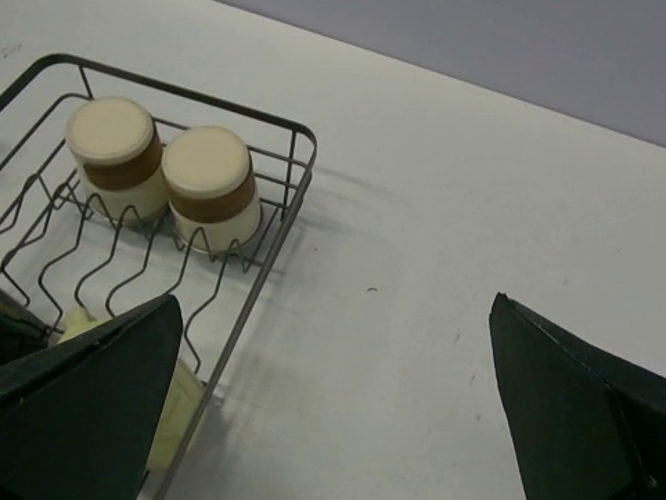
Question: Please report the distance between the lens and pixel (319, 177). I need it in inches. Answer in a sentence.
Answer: In this image, the depth of pixel (319, 177) is roughly 21.1 inches.

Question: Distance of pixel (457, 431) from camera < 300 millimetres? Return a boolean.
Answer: False

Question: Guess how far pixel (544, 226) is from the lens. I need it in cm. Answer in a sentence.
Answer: Along the camera's viewing axis, pixel (544, 226) is 51.4 centimetres out.

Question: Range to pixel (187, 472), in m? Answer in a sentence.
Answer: The camera is separated from pixel (187, 472) by 0.404 metres.

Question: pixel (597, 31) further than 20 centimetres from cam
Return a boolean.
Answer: True

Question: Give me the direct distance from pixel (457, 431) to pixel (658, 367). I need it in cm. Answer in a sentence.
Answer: Pixel (457, 431) and pixel (658, 367) sit about 18.5 centimetres from each other.

